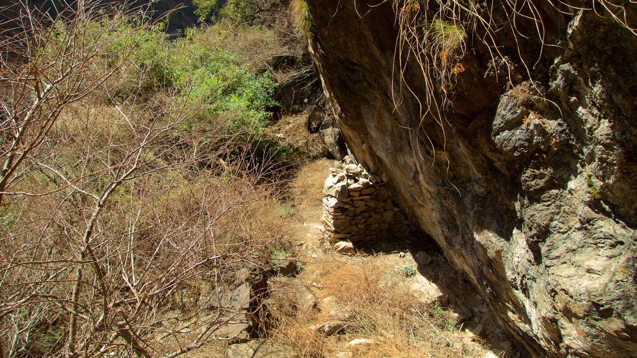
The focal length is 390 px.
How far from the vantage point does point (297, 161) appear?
32.0 feet

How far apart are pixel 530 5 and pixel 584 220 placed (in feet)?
4.01

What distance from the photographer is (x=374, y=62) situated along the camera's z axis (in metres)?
3.67

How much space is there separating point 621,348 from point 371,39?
279cm

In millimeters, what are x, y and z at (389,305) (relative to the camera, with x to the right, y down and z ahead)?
(876, 1556, 4766)

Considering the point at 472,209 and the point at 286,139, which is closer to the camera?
the point at 472,209

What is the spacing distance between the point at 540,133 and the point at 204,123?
7.02m

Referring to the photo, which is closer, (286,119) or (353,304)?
(353,304)

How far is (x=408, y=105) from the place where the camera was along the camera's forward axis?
3436 mm

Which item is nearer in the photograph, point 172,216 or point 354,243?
point 172,216

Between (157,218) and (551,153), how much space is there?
10.8 feet

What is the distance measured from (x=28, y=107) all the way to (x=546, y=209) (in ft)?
10.5

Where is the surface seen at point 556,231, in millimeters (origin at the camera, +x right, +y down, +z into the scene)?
(1448, 320, 2359)

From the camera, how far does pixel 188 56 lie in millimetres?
10242

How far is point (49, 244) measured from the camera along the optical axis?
10.5ft

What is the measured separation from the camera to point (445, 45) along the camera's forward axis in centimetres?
250

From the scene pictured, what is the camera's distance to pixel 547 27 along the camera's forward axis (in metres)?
2.08

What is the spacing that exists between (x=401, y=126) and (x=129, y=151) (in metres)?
2.84

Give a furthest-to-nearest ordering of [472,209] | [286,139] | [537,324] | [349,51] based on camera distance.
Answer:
[286,139] > [349,51] > [472,209] > [537,324]

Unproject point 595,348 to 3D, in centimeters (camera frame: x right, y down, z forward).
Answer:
(156, 96, 219)

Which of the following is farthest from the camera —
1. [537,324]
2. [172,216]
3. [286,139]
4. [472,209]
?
[286,139]

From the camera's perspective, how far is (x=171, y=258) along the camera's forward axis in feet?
11.4

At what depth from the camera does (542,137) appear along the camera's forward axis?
2273 millimetres
